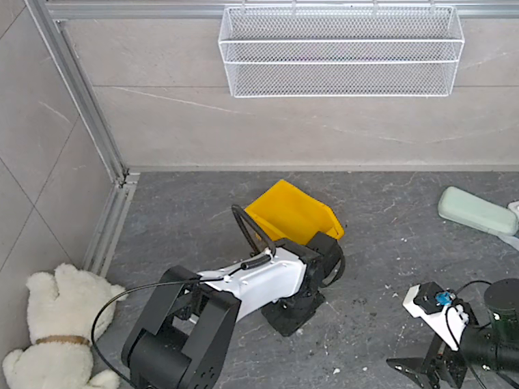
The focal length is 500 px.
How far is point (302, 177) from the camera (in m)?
1.22
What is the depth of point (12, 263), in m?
0.87
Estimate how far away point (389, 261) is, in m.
1.07
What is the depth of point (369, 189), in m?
1.20
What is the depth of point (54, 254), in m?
1.01
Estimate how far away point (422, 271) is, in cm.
104.9
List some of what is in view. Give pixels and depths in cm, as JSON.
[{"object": "white wire mesh basket", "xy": [257, 59], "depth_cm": 95.8}]
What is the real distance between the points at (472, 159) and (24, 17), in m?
1.01
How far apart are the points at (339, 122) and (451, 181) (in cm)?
31.0
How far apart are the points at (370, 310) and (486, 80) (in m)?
0.55
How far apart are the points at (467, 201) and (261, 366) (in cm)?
58.2
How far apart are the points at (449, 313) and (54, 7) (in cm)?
89.0
